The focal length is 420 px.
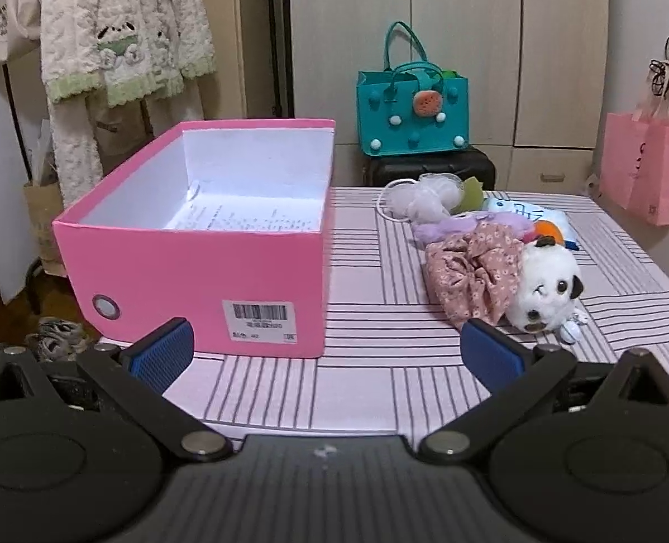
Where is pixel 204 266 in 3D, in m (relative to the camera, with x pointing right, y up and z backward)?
(-0.085, 0.002, -0.264)

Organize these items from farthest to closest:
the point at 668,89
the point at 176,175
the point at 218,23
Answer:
the point at 218,23
the point at 668,89
the point at 176,175

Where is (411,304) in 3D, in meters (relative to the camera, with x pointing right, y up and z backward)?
(0.068, -0.030, -0.369)

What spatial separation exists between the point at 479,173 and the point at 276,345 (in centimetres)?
91.6

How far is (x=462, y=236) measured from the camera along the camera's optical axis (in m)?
0.360

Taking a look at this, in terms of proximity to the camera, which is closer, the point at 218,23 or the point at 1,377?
the point at 1,377

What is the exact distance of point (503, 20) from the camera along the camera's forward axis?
1001mm

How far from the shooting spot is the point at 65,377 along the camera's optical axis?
8.4 centimetres

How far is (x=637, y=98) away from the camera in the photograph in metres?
0.942

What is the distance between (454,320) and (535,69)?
3.715 feet

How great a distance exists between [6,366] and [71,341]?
1.313m

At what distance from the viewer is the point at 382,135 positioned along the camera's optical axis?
1.030 m

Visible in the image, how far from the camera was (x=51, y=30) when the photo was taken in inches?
23.61

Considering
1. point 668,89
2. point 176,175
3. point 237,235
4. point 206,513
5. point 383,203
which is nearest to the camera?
point 206,513

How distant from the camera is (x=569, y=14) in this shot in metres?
0.969

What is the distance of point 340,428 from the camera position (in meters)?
0.260

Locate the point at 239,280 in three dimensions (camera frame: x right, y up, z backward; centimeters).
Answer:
(-6.2, -0.6, -27.0)

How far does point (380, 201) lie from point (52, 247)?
4.052ft

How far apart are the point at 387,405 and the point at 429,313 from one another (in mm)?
109

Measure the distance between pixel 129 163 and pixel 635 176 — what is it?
119.7 centimetres

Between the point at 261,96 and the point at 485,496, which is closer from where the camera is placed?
the point at 485,496

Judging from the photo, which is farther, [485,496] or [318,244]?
[318,244]

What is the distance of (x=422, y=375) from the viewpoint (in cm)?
29.8
